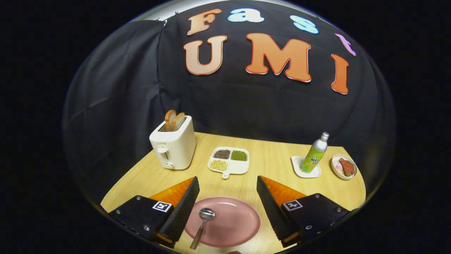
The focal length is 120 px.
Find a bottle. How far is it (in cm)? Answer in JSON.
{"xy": [318, 148], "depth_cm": 30.4}
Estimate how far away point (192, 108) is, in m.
0.776
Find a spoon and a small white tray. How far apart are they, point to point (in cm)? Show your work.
Spoon: at (205, 212), depth ≈ 23.3 cm
Small white tray: at (237, 166), depth ≈ 43.1 cm
Gap in the image plane ≈ 13.3 cm
Depth gap = 43.1 - 23.3 = 19.8 cm
Straight-line distance = √(gap in the image plane² + depth gap²) = √(13.3² + 19.8²) = 23.9 cm
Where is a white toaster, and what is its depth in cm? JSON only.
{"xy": [173, 143], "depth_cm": 33.5}
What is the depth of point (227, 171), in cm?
39.2
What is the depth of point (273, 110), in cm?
60.4
